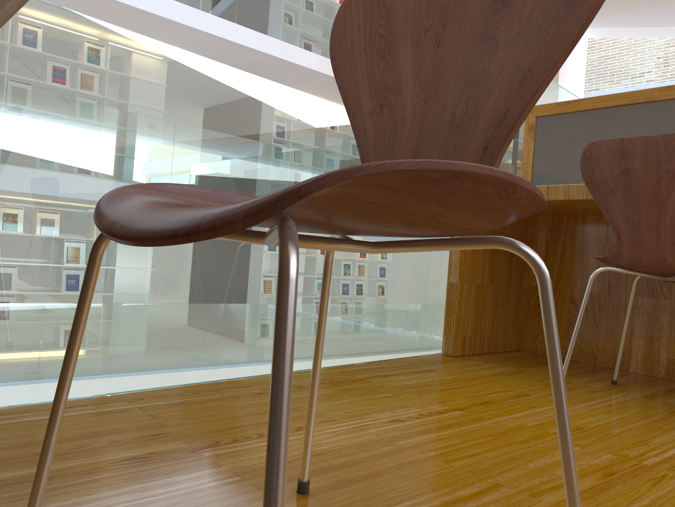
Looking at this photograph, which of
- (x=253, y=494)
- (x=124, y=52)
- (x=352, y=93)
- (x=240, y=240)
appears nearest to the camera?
(x=240, y=240)

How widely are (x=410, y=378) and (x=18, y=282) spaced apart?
1.03 m

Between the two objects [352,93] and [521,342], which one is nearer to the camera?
[352,93]

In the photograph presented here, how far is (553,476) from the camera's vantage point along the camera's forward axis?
3.14 feet

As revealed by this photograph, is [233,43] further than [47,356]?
Yes

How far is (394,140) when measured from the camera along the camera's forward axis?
0.68 meters

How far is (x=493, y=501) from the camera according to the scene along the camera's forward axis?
0.84 meters

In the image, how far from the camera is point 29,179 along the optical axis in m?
1.10

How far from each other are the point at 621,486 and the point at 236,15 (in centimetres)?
713

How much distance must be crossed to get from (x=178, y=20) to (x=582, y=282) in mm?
5683

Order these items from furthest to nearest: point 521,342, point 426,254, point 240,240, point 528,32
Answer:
point 521,342 → point 426,254 → point 528,32 → point 240,240

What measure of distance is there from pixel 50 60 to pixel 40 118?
0.11m

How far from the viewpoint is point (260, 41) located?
23.5ft

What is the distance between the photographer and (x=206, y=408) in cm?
120

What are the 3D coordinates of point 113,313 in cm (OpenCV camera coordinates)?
(-47, 13, 123)

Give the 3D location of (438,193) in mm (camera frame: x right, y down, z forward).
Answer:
(67, -40, 389)

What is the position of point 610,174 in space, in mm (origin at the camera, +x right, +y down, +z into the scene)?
(704, -203, 1506)

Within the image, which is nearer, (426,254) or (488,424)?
(488,424)

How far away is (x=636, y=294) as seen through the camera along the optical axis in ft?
6.79

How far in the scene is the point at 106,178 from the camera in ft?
3.95

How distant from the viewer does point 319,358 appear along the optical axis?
0.77 m

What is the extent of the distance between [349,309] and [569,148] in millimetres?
1210

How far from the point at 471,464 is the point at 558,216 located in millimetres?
1552
